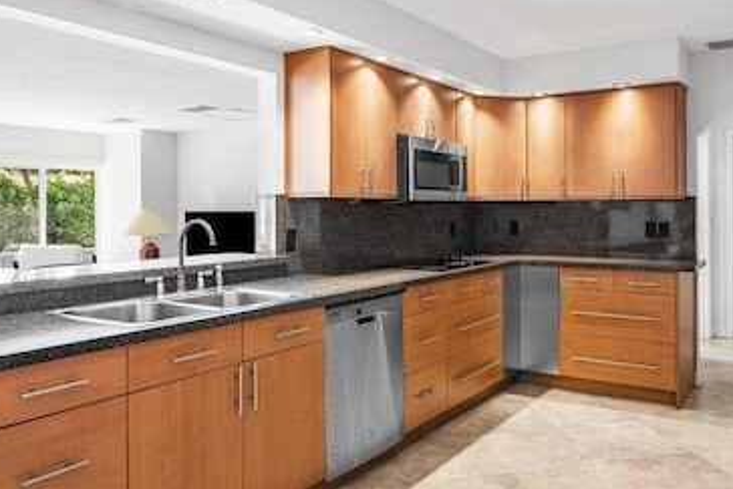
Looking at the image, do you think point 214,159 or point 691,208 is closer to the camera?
point 691,208

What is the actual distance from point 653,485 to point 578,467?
36 centimetres

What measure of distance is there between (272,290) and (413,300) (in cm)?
81

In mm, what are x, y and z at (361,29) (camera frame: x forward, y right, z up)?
(3450, -21, 1128)

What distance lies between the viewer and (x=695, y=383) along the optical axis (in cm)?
462

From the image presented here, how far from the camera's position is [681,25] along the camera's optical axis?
398 centimetres

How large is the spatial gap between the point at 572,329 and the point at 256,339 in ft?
8.59

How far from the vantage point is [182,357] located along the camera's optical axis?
232 centimetres

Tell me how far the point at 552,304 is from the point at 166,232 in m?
4.61

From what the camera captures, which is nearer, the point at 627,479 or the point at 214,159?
the point at 627,479

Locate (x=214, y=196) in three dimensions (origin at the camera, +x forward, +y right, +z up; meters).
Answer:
(9.21, -2.03, 0.67)

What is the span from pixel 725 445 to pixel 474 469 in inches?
55.0

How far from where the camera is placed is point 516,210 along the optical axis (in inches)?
212

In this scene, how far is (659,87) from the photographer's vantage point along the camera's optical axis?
440cm

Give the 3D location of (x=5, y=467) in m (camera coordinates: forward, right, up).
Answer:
(1.87, -0.94, -0.58)

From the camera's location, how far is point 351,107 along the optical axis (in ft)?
12.2

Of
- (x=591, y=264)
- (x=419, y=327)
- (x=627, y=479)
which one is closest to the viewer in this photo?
(x=627, y=479)

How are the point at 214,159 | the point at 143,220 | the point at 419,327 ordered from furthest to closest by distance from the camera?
the point at 214,159, the point at 143,220, the point at 419,327

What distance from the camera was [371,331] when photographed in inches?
129

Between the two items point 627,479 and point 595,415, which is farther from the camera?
point 595,415

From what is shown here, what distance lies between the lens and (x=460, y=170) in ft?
15.2

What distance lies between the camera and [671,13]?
3750 millimetres

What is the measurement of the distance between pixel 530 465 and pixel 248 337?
1630 millimetres
